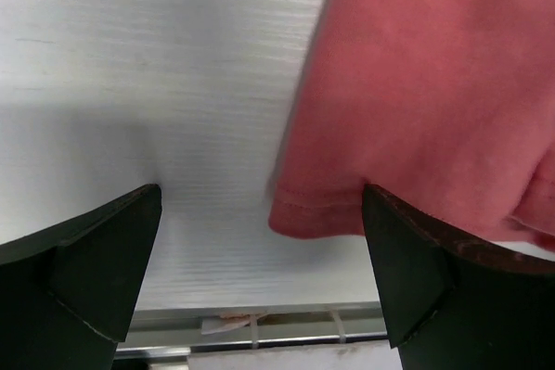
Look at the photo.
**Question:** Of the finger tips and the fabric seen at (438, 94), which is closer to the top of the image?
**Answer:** The fabric seen at (438, 94) is nearer the top of the image than the finger tips.

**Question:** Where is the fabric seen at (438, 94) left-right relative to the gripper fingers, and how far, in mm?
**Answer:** 67 mm to the right, roughly.

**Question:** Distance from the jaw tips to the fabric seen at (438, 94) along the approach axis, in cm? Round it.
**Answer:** About 2 cm, forward only.

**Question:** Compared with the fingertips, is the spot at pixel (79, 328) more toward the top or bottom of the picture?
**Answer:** The spot at pixel (79, 328) is closer to the bottom edge than the fingertips.

